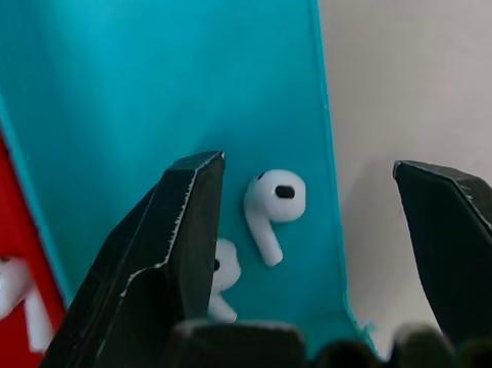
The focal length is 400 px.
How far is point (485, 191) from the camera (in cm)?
7.4
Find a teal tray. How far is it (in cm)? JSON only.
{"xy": [165, 52], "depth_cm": 9.9}
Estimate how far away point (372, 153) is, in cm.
12.4
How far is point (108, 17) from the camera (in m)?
0.10
